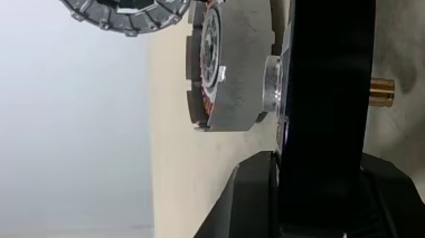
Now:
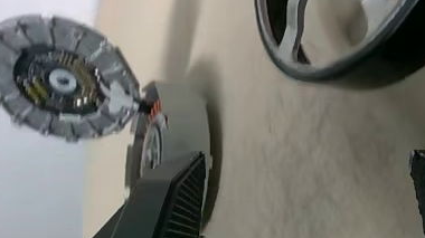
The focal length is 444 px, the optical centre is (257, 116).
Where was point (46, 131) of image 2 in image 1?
[106, 26]
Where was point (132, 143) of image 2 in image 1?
[191, 34]
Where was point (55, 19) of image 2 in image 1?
out of view
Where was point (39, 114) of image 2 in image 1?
[97, 7]
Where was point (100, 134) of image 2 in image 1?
[158, 27]
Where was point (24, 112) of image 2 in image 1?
[82, 6]
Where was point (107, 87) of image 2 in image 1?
out of view
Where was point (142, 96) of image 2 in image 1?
out of view
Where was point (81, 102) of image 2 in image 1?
out of view
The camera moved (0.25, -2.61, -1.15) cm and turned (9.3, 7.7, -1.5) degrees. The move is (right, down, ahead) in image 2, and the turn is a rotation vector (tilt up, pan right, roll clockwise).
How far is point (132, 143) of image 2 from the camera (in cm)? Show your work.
In image 1: (191, 34)
Lens distortion: small
Without the rotation = (191, 34) rotated by (-9.3, -7.7, 1.5) degrees = (131, 103)
Parallax in y = 103 − 143 = -40 px
Pixels from centre = 103 − 116 = -13 px
Depth = (focal length × move down − pixels from centre × move ahead) ÷ parallax = (444 × (-2.61) − (-13) × (-1.15)) ÷ (-40) = (-1158.84 − 14.95) ÷ (-40) = -1173.79 ÷ (-40) = 29.3 cm
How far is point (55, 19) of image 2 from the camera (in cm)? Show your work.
In image 1: out of view, so can't triangulate
Depth by eye ≈ 23.7 cm
